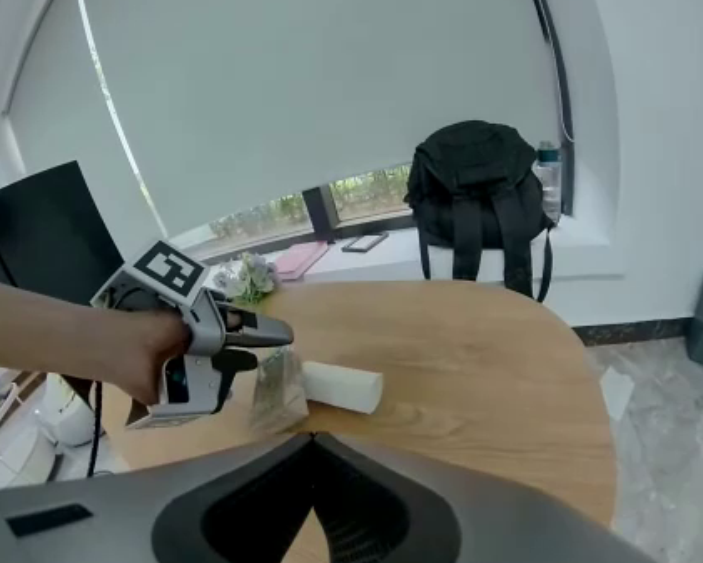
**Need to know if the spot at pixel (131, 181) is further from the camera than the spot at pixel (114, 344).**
Yep.

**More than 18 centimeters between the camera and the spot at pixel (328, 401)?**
Yep.

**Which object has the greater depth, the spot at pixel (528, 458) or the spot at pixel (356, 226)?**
Probably the spot at pixel (356, 226).

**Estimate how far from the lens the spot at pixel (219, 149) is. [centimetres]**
The depth is 86.8 centimeters.

